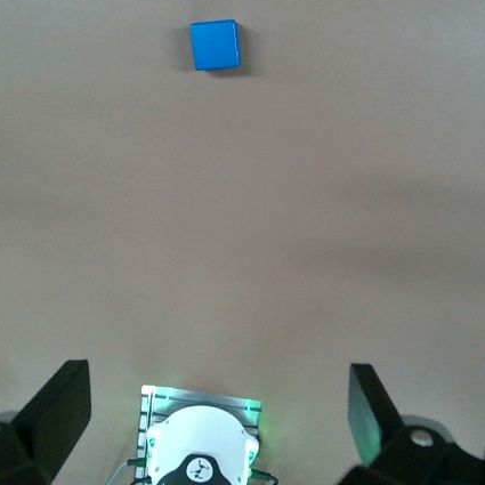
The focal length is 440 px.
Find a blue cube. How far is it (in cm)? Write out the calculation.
Location: (217, 50)
Edges: (212, 20), (218, 69)
Size in the image = √((218 − 212)² + (69 − 20)²) = 49 px
Physical size ≈ 5.1 cm
Distance = focal length × physical size / size in the image = 440 × 5.1 / 49 = 45.8 cm
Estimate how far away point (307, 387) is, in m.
0.709
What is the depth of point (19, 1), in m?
0.515
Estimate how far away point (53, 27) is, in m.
0.525
